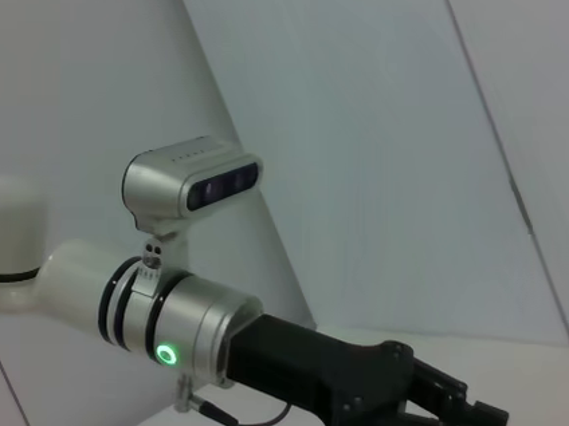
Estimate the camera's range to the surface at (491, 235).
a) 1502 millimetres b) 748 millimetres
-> b) 748 millimetres
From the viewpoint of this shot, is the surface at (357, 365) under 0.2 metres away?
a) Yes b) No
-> b) No
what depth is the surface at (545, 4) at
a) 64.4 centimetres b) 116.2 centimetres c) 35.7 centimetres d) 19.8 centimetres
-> a) 64.4 centimetres
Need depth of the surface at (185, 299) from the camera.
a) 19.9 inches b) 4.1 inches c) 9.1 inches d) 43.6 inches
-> a) 19.9 inches
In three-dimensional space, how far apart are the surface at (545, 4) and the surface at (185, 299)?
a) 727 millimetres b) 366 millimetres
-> b) 366 millimetres
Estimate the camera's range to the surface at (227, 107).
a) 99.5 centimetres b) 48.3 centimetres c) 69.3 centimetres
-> a) 99.5 centimetres
